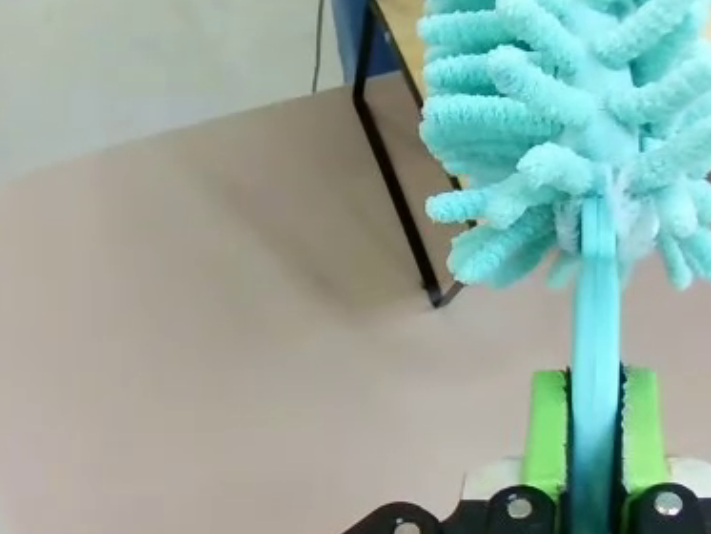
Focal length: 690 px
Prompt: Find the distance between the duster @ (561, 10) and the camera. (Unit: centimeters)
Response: 14.4

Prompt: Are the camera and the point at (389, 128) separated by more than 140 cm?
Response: No.

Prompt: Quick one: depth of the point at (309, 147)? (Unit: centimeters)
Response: 62.2

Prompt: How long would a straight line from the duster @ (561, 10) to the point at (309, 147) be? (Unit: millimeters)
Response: 488

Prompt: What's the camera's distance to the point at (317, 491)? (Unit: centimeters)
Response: 51.7

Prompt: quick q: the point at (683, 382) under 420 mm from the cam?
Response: No.

